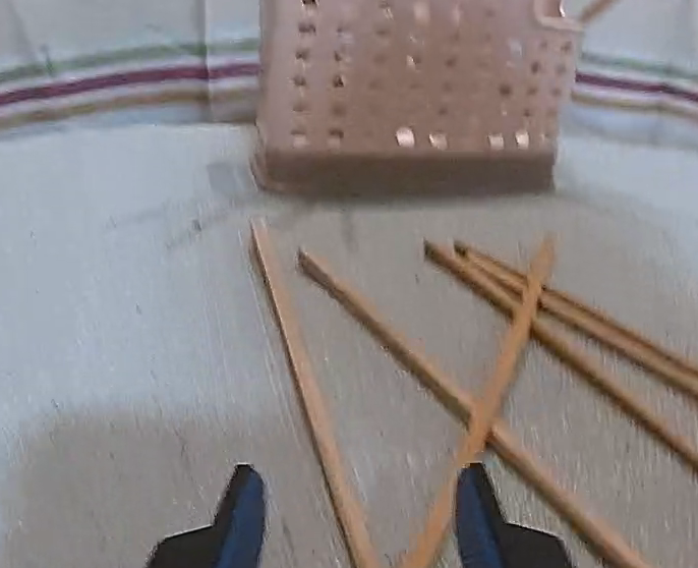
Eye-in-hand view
Input: Can you see whether the point at (x=638, y=408) or the point at (x=375, y=304) is farther from the camera?
Output: The point at (x=375, y=304)
Input: Distance from camera: which is greater, the point at (x=616, y=90) or the point at (x=201, y=556)?
Output: The point at (x=616, y=90)
Input: If I'm looking through this camera, how far away is the point at (x=43, y=567)? (in cm)
Output: 13.7 centimetres
Input: Kindly provide the distance between the point at (x=168, y=325) and the point at (x=616, y=90). (in cm)
Output: 50.1 centimetres
Input: Tell me which of the point at (x=615, y=139) and the point at (x=168, y=325) sits nearer to the lens.
Output: The point at (x=168, y=325)
Input: Give the 3D distance separating the point at (x=615, y=139) and the point at (x=638, y=408). (in cm)
Output: 44.7 centimetres
Input: Estimate how far the point at (x=43, y=567) lies from the point at (x=375, y=304) in the physical scene. (in cm)
Output: 15.8 centimetres
